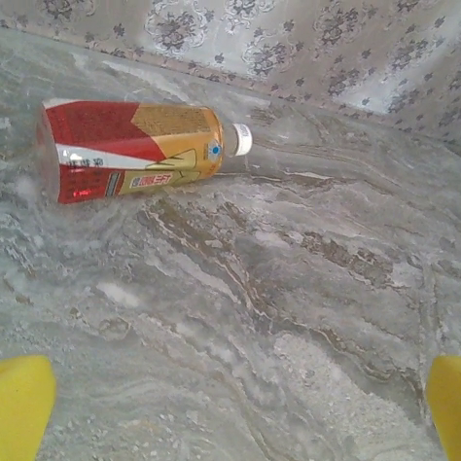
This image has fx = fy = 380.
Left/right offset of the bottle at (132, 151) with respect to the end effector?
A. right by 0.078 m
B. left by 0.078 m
B. left by 0.078 m

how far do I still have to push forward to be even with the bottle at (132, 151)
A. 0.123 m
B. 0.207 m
B. 0.207 m

